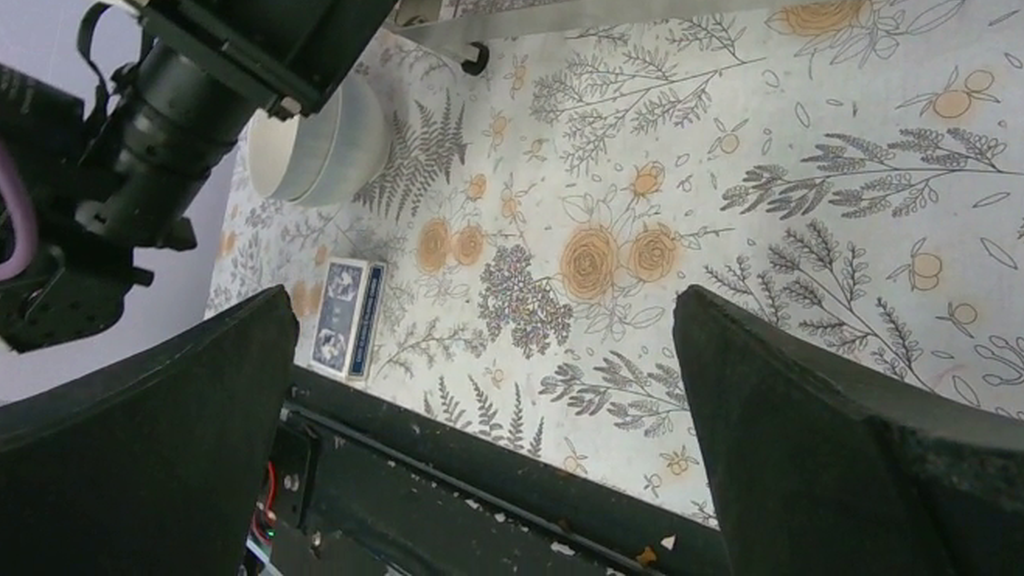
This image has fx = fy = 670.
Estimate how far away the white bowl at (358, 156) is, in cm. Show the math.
Physical size ≈ 9.3 cm
Edge pixels: (330, 206), (375, 94)
Apparent size = √((375 − 330)² + (206 − 94)²) = 121 px
Distance from the camera = focal length × physical size / apparent size = 670 × 9.3 / 121 = 51.5 cm
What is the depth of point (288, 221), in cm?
67.8
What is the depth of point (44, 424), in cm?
7.1
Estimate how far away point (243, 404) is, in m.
0.116
